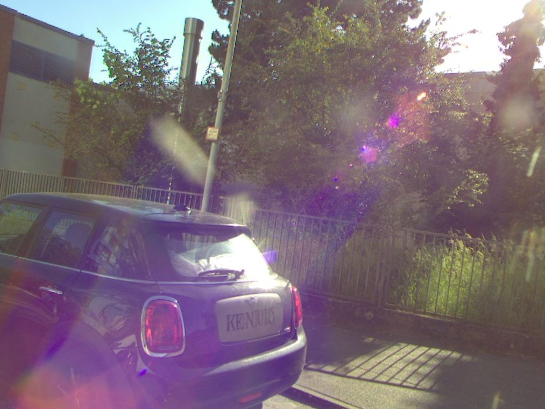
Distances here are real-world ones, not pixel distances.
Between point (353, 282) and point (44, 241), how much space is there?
479 cm

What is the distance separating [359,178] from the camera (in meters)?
9.39

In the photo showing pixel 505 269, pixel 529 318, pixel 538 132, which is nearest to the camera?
pixel 529 318

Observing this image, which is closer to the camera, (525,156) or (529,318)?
(529,318)

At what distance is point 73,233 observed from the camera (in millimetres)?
3868

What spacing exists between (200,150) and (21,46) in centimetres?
722

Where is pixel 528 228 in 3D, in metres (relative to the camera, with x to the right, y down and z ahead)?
(7.06, 0.64, 14.24)

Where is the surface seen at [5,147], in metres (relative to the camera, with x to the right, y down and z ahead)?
(-8.63, -1.78, 17.77)

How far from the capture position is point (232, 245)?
4291 millimetres

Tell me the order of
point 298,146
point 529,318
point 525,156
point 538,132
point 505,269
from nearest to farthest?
point 529,318 < point 505,269 < point 298,146 < point 525,156 < point 538,132

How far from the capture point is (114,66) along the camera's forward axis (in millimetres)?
14474

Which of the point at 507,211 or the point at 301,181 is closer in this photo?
the point at 301,181

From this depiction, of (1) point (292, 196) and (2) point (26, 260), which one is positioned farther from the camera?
(1) point (292, 196)

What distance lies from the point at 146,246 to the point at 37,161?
17.1 meters

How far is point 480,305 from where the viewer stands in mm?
6921

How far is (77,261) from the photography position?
3.83 m

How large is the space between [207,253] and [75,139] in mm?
13159

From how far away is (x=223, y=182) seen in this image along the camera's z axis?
14.6 m

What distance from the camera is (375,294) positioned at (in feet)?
24.0

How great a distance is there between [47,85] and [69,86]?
9.50ft

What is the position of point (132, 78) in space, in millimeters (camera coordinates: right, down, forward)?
(-4184, -3622, 16282)

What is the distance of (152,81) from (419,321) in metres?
10.1

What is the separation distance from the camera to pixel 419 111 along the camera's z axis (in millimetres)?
10544
